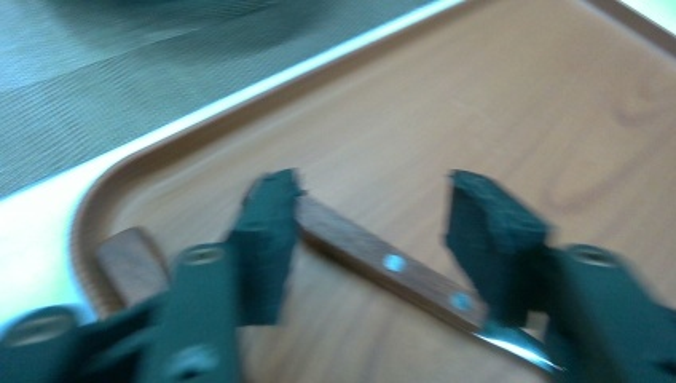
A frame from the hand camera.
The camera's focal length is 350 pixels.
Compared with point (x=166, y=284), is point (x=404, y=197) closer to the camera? No
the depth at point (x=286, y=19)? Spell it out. Twenty-one centimetres
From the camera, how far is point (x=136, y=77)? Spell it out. Seventeen centimetres
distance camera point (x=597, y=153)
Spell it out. Nineteen centimetres
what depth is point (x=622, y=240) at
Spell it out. Seventeen centimetres
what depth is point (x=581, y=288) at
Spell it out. Six centimetres
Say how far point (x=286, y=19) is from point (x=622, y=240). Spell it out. Twenty-two centimetres
